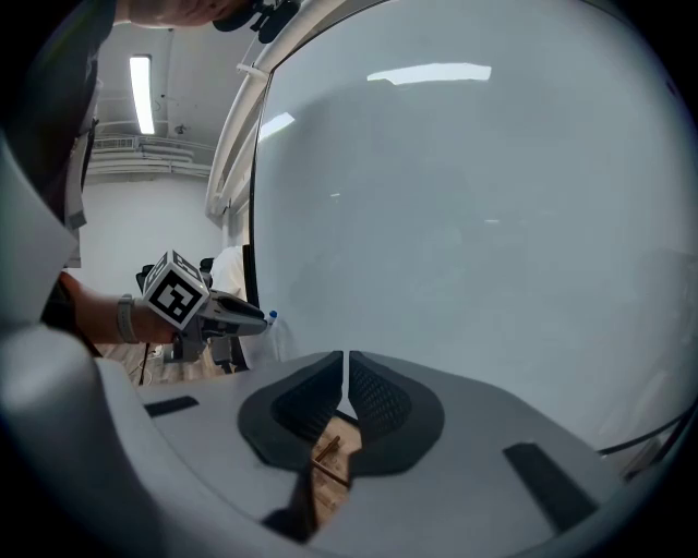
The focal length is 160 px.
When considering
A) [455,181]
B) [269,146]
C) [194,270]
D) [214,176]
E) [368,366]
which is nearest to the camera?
[368,366]

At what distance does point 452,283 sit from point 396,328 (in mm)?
79

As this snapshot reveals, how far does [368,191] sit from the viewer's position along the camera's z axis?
180 millimetres

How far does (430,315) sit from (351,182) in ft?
0.59

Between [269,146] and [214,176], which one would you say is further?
[214,176]

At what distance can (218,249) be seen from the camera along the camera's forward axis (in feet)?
8.18

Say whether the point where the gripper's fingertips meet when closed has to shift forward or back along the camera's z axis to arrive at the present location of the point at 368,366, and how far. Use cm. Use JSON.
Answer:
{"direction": "back", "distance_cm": 2.5}

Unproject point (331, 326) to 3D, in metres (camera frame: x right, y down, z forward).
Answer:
(-0.026, 0.078, 0.236)

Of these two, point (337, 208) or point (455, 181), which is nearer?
point (455, 181)

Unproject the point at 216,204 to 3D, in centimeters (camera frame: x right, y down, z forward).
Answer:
(-201.2, -105.0, 201.7)

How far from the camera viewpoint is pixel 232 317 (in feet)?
0.72

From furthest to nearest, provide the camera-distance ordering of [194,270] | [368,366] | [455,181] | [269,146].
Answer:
[269,146] → [194,270] → [455,181] → [368,366]

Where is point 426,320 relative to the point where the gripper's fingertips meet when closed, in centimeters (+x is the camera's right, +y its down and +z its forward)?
(8.9, -0.3, 5.5)

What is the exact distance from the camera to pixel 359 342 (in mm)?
212

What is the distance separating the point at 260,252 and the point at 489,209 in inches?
14.99

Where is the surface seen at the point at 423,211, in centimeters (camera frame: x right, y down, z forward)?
(7.5, -6.1, 15.1)

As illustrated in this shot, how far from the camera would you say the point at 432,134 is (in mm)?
132

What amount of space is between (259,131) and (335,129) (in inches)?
10.93

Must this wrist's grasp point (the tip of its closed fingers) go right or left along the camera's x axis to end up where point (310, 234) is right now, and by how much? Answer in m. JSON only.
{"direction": "left", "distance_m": 0.050}

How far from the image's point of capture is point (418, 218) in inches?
6.11

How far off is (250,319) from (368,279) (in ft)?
0.68

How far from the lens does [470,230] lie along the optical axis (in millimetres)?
130

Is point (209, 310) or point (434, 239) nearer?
point (434, 239)

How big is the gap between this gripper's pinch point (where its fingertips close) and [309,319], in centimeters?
16.7

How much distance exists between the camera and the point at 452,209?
136mm

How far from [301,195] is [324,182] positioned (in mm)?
49

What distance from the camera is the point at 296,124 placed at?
0.23m
